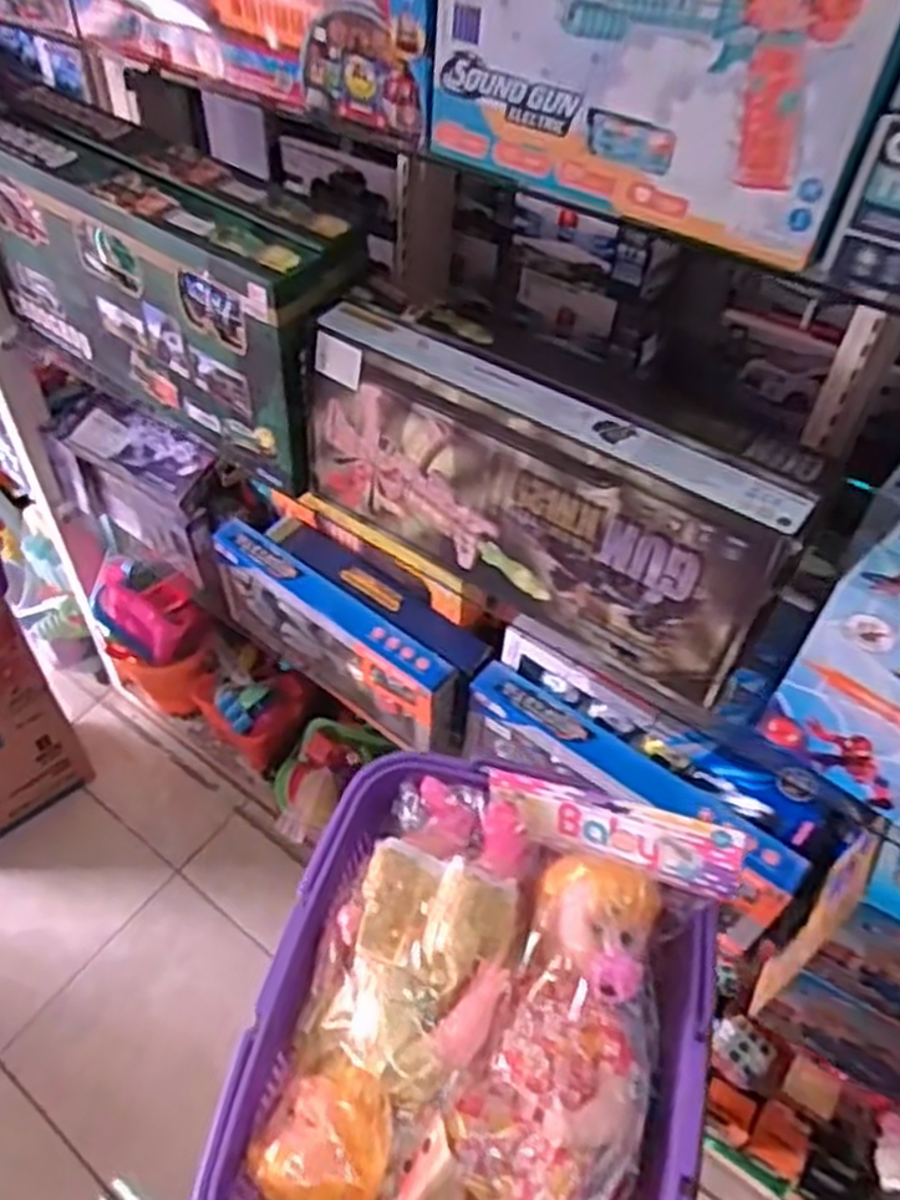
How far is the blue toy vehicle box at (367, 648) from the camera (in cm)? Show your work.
Edge pixels: (213, 536), (465, 710)
True size ≈ 38.1 cm
Size in pixels = sqrt((465 - 213)^2 + (710 - 536)^2) = 306 px
Focal length ≈ 910 px
Distance = focal length * true size / size in pixels = 910 * 38.1 / 306 = 113.3 cm
